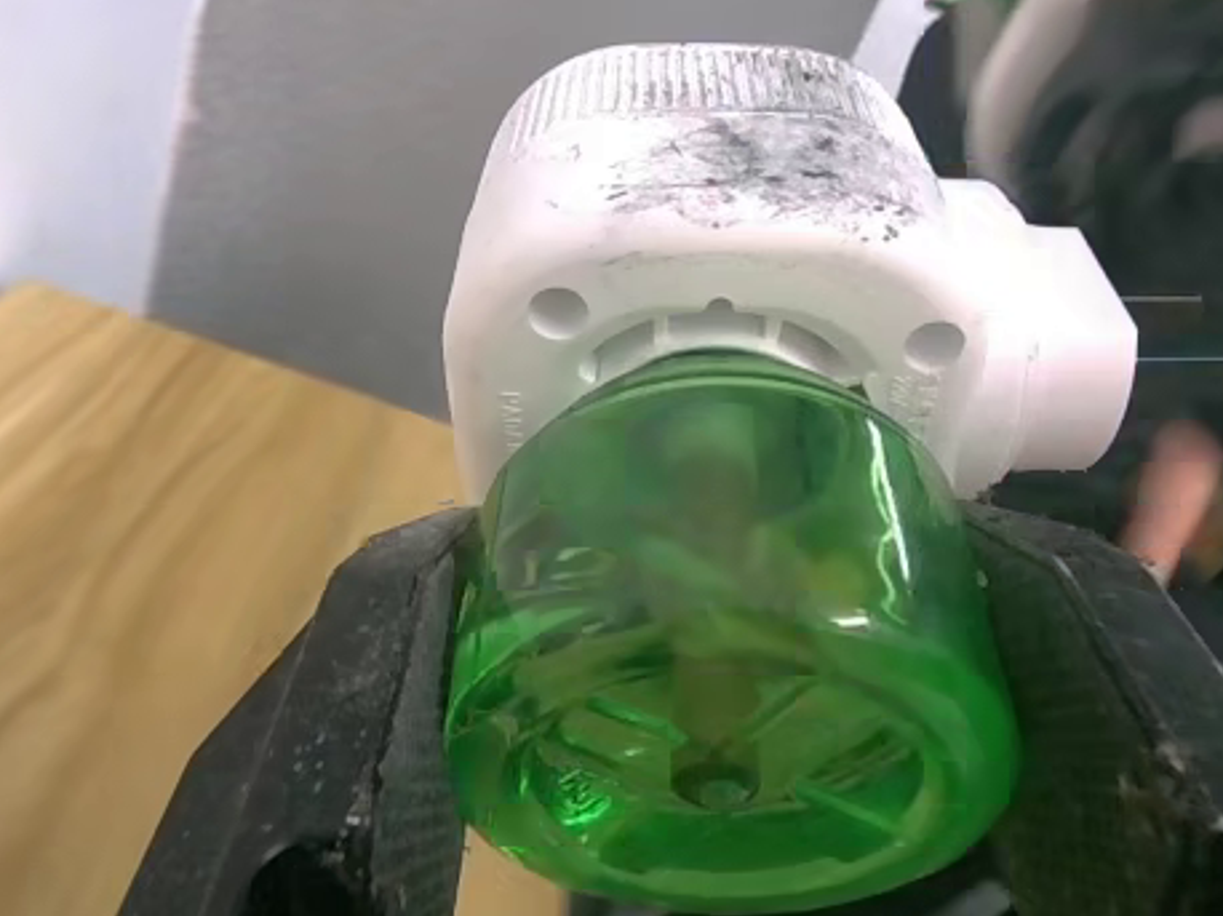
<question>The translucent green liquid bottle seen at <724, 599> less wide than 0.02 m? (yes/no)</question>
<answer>No</answer>
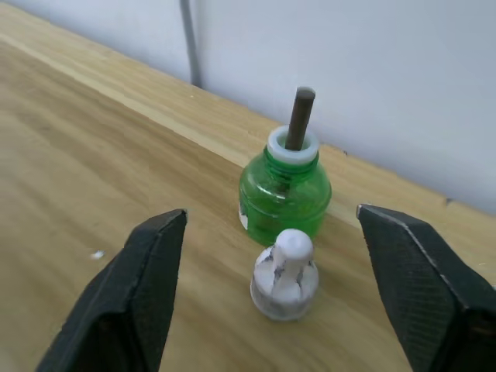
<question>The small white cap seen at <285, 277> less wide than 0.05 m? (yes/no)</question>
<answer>Yes</answer>
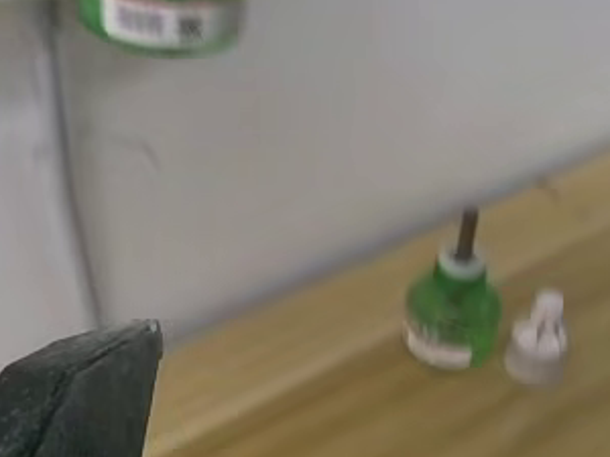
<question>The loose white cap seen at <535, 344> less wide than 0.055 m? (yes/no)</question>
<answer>Yes</answer>
